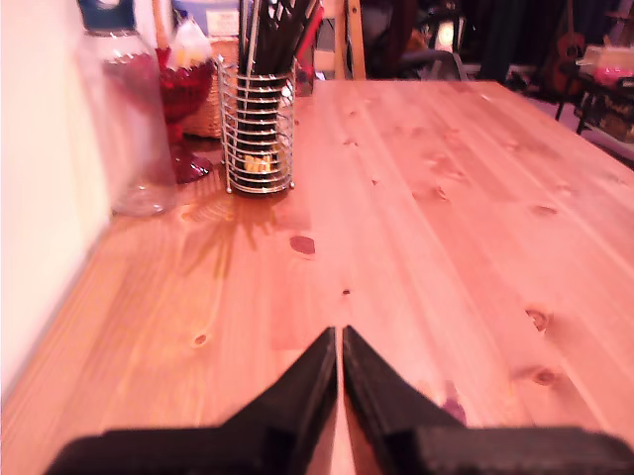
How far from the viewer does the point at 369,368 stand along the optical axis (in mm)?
100

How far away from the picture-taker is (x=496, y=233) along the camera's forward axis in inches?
20.38

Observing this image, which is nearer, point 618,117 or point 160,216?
point 160,216

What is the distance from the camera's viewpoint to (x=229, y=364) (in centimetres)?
34.2

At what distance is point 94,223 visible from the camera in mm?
476

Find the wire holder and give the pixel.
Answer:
[258,129]

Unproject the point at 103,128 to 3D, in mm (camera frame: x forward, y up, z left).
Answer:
(469, 118, 226)

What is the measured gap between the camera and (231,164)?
55.4cm

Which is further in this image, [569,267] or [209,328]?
[569,267]

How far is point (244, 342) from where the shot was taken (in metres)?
0.36

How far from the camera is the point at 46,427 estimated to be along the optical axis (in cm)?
29.3

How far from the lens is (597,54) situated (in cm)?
234.8

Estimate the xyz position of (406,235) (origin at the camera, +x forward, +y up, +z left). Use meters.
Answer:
(0.506, 0.007, -0.098)

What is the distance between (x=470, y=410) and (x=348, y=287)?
0.15 metres

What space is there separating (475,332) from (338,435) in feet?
0.52

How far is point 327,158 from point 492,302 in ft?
1.12

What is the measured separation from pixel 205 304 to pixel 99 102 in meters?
0.24

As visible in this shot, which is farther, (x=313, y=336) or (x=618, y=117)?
(x=618, y=117)
